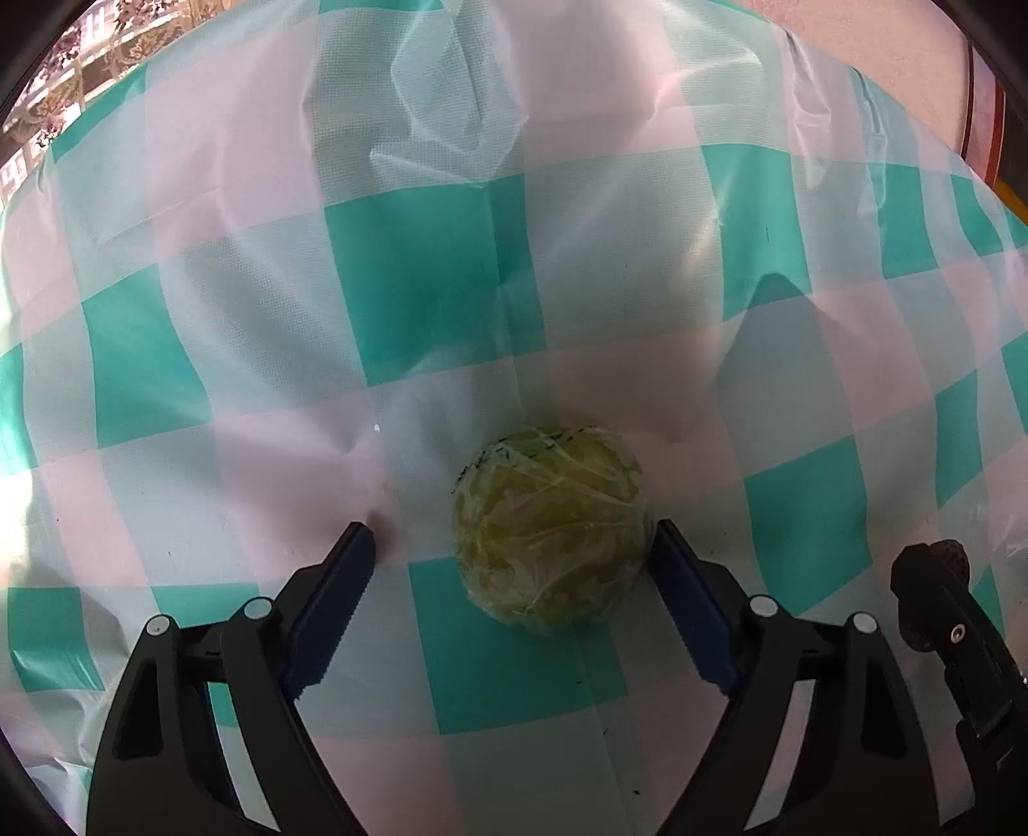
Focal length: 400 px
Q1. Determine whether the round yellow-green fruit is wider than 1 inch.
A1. Yes

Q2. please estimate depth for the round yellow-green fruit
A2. About 3.5 inches

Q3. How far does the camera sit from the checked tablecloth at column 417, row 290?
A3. About 4.0 inches

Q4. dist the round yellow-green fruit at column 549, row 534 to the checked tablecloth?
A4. About 2.8 inches

